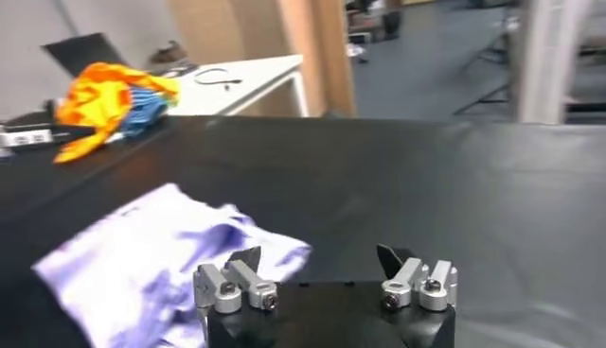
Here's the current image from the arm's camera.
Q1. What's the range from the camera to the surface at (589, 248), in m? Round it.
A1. 0.27 meters

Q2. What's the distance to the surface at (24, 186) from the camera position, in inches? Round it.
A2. 28 inches

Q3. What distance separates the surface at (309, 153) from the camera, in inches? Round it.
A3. 21 inches

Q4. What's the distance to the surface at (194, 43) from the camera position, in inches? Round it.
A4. 92 inches

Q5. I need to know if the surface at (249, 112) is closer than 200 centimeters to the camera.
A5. No

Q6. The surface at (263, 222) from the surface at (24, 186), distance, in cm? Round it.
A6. 66 centimeters

